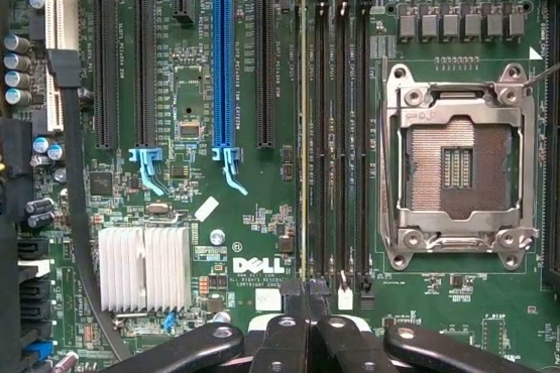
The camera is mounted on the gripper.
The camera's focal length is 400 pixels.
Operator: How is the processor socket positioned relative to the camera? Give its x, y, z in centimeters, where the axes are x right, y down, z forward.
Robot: (9.0, -1.5, 19.8)
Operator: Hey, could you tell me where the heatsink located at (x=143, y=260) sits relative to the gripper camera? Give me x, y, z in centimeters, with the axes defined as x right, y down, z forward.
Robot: (-6.9, 4.6, 20.3)
